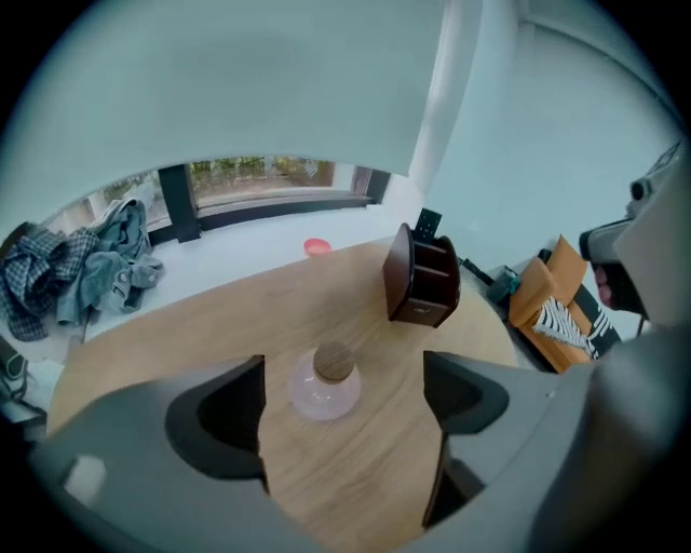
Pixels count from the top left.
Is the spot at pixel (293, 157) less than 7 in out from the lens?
No
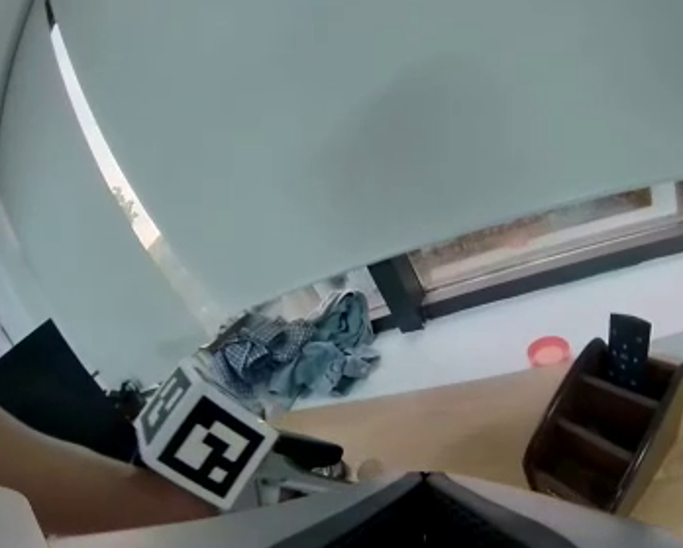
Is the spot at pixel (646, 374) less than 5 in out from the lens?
No
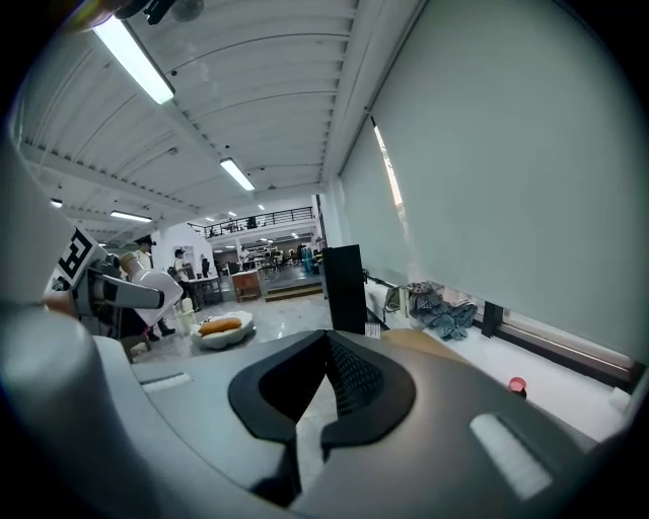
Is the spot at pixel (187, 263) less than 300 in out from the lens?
Yes
